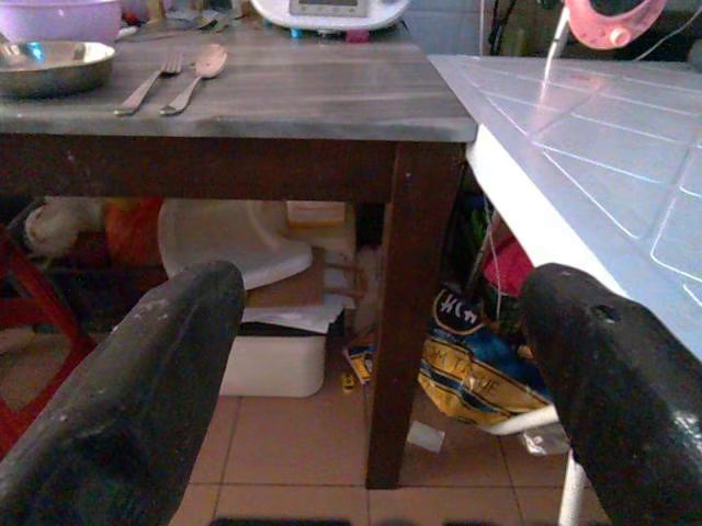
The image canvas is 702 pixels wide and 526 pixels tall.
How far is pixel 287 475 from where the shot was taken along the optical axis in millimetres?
842

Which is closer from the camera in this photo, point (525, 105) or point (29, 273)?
point (525, 105)

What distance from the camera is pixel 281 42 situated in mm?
683

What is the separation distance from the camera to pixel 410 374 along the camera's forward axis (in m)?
0.636

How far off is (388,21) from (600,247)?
1.999 feet

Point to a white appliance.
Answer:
[330,12]

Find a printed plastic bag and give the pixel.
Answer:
(472, 367)

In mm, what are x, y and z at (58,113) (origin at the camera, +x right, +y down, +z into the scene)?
(-259, -134, 384)

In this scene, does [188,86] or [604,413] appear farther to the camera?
[188,86]

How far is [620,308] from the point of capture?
7.6 centimetres

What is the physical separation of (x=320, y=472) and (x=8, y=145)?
717 mm

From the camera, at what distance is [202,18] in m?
0.776

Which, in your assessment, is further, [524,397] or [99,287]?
[99,287]

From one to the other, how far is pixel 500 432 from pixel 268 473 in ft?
1.431

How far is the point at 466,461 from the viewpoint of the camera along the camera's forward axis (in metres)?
0.888

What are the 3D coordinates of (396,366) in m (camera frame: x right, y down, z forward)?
(0.056, 0.139, 0.620)

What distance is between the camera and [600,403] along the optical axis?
0.236 ft

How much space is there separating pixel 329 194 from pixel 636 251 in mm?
294

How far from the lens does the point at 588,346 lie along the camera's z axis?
7.5 cm
